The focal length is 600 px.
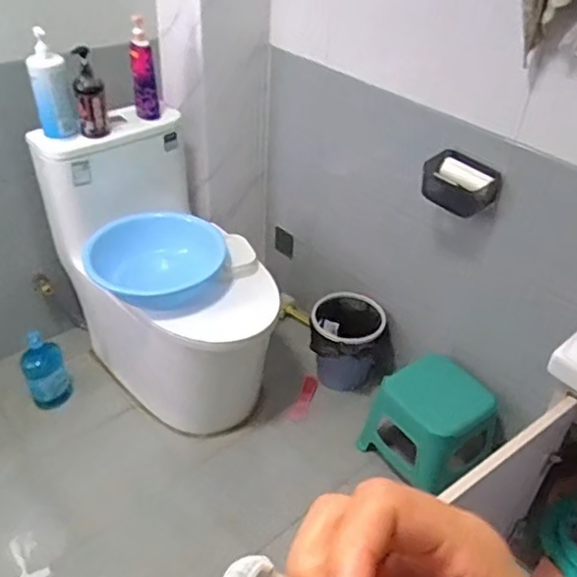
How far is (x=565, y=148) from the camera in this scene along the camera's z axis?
1247mm

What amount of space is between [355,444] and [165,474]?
19.09 inches

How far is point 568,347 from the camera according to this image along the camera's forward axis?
820mm

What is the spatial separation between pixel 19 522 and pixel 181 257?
2.364 ft

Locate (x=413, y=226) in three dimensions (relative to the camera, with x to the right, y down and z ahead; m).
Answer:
(0.308, -0.152, 1.468)

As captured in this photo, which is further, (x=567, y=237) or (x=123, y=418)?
(x=123, y=418)

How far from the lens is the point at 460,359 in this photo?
4.881 feet

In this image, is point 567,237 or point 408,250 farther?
point 408,250

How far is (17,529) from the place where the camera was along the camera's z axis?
1383 millimetres

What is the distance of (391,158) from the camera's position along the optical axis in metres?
1.500

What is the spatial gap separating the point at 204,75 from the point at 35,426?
1.000 metres

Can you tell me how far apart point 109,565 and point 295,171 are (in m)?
1.111

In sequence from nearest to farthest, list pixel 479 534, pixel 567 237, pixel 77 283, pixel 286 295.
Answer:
pixel 479 534, pixel 567 237, pixel 77 283, pixel 286 295

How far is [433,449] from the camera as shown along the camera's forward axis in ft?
4.521

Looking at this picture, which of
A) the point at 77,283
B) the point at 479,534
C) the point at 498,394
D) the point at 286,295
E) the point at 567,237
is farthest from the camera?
the point at 286,295

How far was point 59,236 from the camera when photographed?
1.541 metres

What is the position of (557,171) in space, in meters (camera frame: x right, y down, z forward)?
(0.531, -0.230, 1.168)

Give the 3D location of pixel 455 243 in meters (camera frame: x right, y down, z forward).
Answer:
(0.393, -0.106, 1.396)

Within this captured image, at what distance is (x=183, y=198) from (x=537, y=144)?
90.2cm

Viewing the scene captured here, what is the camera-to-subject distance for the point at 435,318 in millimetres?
1483

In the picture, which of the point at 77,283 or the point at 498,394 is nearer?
the point at 498,394

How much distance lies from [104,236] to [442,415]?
0.885 metres

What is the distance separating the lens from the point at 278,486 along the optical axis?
1.458 m
